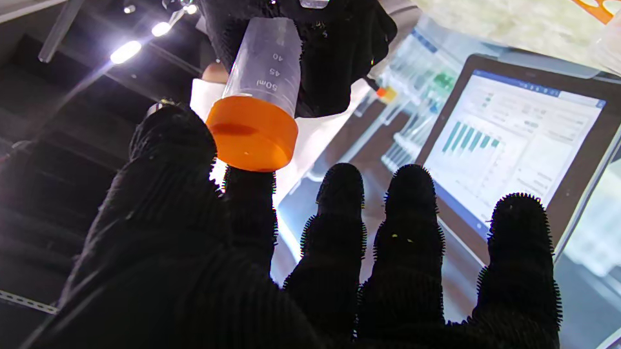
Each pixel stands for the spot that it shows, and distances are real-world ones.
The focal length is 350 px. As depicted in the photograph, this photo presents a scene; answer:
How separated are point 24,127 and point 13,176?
601mm

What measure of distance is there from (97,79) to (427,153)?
4529 millimetres

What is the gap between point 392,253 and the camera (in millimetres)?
120

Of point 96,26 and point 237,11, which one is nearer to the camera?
point 237,11

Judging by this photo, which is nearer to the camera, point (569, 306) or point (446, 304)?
point (569, 306)

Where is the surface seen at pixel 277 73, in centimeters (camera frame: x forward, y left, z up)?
(14.6, 1.4, 4.3)

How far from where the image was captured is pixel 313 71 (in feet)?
0.51

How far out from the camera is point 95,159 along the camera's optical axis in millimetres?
3741

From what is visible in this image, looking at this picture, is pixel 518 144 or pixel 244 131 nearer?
pixel 244 131

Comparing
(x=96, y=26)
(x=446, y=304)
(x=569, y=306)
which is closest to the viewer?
(x=569, y=306)

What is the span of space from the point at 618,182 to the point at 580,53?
193 millimetres

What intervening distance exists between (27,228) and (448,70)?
11.196 feet

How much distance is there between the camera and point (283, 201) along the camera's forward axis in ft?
3.98

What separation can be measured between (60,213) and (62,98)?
1627mm

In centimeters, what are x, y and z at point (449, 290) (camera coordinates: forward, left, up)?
(64.1, -24.7, -20.4)

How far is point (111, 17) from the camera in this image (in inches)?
160.65

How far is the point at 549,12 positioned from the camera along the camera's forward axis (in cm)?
44.1

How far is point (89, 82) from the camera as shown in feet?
13.60

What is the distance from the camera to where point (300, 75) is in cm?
15.7

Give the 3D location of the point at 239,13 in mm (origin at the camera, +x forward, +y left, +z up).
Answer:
(166, 35, 79)

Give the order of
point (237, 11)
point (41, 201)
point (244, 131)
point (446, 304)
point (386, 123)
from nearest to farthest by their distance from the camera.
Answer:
point (244, 131)
point (237, 11)
point (446, 304)
point (386, 123)
point (41, 201)

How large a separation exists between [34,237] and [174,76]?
2.38 m

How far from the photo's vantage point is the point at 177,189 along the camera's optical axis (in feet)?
0.24
